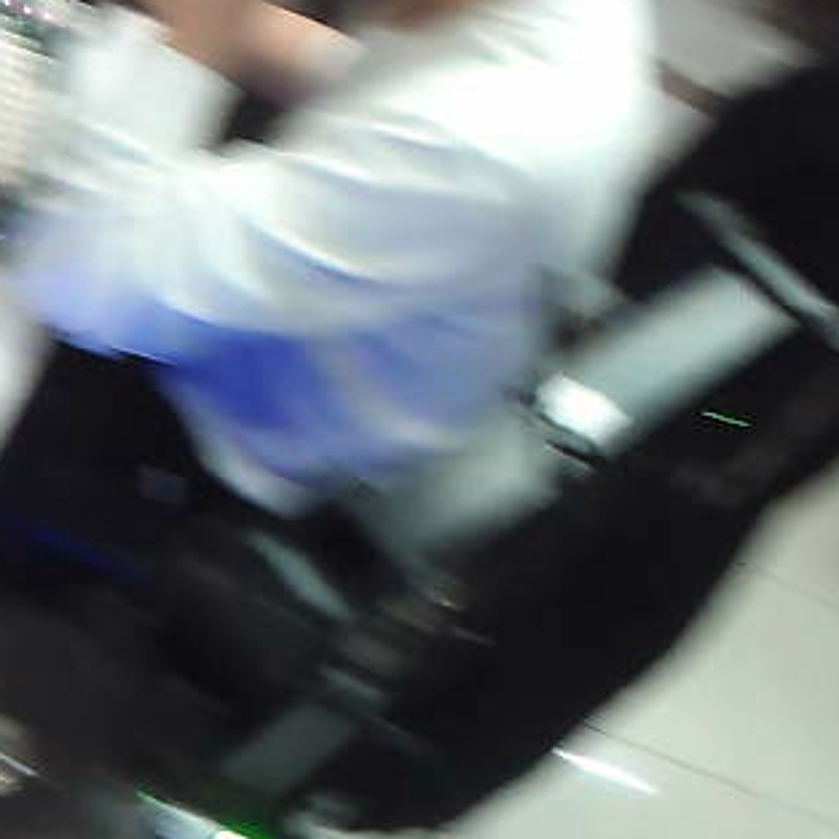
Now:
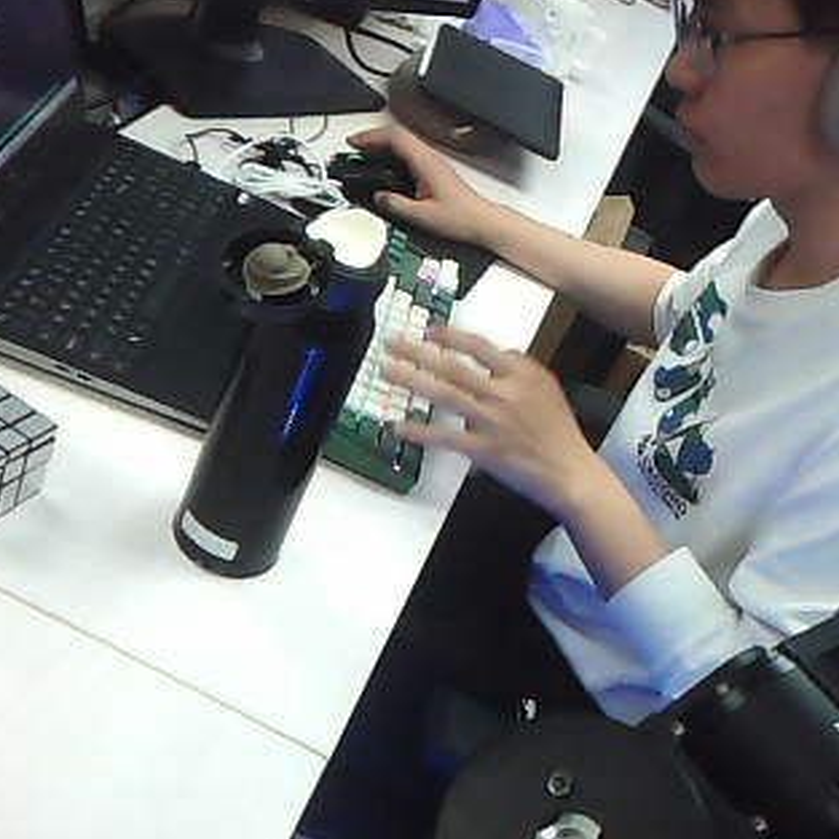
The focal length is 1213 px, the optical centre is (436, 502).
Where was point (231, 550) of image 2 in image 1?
out of view
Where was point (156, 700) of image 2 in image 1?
out of view
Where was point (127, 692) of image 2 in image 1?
out of view
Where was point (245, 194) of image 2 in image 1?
out of view
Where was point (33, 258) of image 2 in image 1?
out of view
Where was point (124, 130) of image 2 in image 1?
out of view
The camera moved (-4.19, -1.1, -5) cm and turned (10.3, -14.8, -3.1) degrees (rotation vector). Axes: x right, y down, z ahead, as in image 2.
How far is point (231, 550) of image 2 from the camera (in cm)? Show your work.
Match in image 1: out of view, so can't triangulate
Depth ≈ 79.1 cm
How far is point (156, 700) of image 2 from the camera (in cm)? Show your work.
Match in image 1: out of view, so can't triangulate
Depth ≈ 70.9 cm
